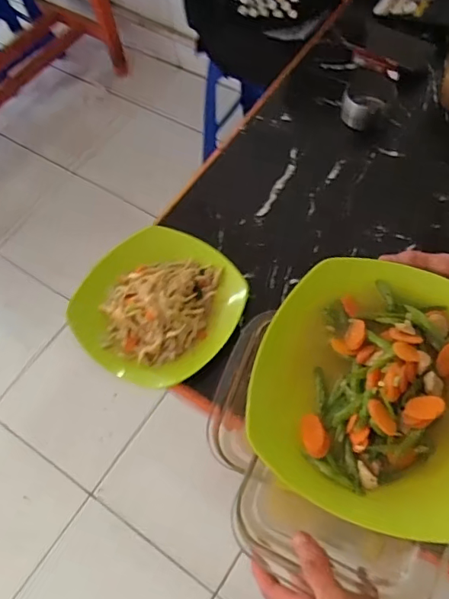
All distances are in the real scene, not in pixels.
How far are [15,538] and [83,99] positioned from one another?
1682 mm

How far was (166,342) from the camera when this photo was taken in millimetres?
670

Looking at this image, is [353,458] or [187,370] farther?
[187,370]

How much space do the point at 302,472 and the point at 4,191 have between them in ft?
6.159

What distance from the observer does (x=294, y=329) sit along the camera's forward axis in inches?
18.40

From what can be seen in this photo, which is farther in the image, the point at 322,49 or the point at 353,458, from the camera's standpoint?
the point at 322,49

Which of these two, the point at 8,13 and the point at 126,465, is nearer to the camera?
the point at 126,465

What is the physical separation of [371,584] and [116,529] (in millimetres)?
1040

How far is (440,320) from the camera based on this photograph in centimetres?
44.3

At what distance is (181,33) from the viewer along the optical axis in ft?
6.819

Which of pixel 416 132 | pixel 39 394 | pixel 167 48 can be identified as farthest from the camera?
pixel 167 48

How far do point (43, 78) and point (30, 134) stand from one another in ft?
0.921

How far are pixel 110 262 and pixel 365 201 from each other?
39.6cm

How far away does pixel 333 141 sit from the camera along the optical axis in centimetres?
85.0

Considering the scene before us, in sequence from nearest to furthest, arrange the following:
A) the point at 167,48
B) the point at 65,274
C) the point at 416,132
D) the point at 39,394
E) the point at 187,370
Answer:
the point at 187,370 < the point at 416,132 < the point at 39,394 < the point at 65,274 < the point at 167,48

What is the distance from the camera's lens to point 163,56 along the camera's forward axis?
2217 mm

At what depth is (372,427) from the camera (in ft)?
1.361

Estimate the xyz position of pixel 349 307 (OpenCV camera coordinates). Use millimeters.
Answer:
(116, 7, 466)

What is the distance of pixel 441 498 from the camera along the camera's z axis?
1.299 feet

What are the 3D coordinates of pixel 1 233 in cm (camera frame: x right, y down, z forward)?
(-82.2, -24.5, 186.4)

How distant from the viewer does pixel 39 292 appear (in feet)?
5.601

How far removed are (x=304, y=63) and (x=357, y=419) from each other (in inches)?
29.31

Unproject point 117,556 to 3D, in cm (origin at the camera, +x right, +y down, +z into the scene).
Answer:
(-27.2, 65.6, 127.9)
